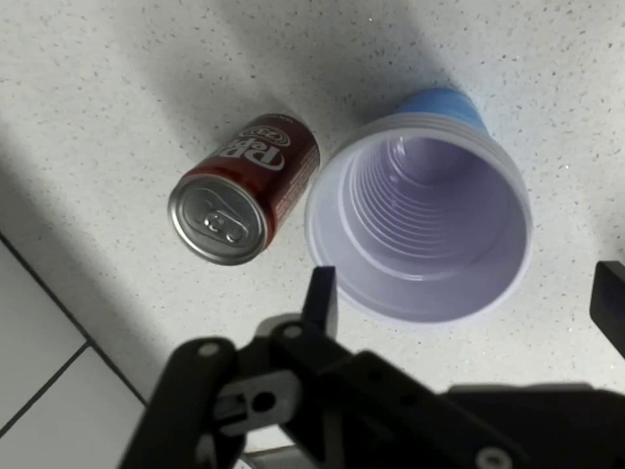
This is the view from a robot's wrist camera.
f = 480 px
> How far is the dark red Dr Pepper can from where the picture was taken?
25.2 centimeters
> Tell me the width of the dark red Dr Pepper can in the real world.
5.4 centimeters
